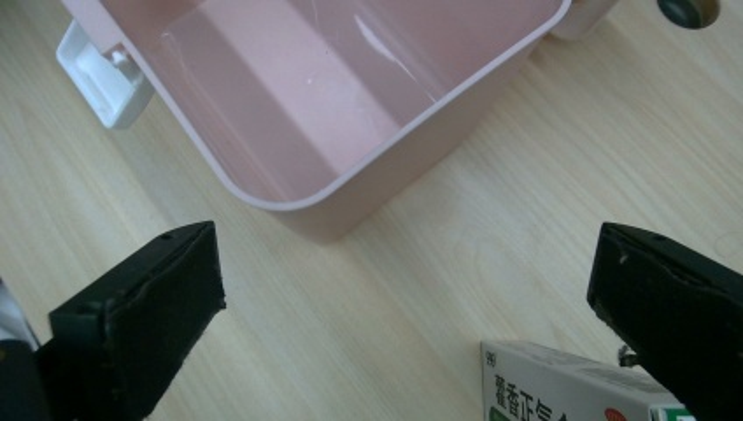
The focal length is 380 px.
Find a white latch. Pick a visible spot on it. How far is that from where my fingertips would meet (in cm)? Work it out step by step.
Where the fingertips would meet: pixel (401, 232), depth ≈ 11.2 cm
White latch: pixel (114, 86), depth ≈ 15.6 cm
Forward = object depth − fingertip depth = 15.6 − 11.2 = 4.4 cm
Right of the fingertips ≈ -11.4 cm
Down from the fingertips ≈ -5.7 cm
Distance = √(forward² + right² + down²) = √(4.4² + (-11.4)² + (-5.7)²) = 13.5 cm
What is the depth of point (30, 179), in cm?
25.8
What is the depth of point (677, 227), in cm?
25.9
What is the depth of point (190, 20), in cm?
28.5
